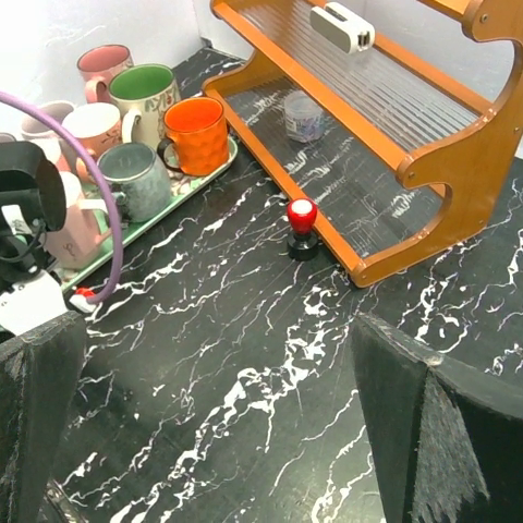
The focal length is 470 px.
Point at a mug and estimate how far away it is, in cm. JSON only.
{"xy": [142, 87], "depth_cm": 70.9}
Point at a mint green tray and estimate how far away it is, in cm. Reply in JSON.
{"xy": [74, 277], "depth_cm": 60.9}
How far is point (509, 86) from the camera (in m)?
0.422
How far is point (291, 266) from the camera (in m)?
0.593
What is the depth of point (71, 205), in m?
0.543
